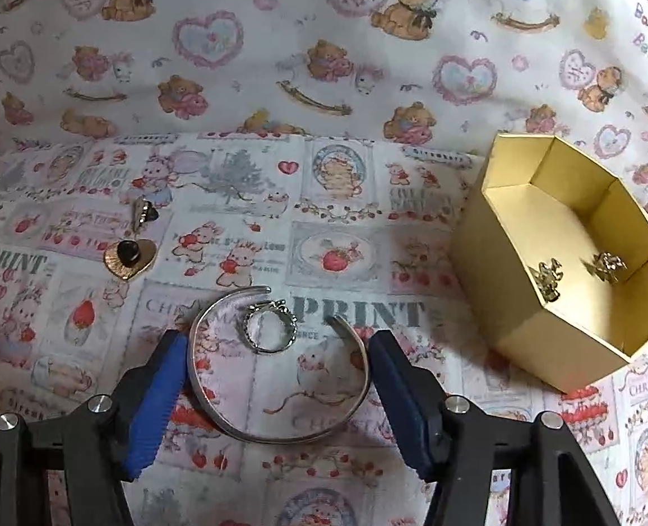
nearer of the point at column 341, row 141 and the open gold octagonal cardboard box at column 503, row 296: the open gold octagonal cardboard box at column 503, row 296
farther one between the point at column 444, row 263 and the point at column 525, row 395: the point at column 444, row 263
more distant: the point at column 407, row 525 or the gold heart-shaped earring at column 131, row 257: the gold heart-shaped earring at column 131, row 257
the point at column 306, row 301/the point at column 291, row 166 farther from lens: the point at column 291, row 166
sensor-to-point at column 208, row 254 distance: 6 in
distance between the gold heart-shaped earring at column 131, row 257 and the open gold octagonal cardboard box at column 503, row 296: 6 in
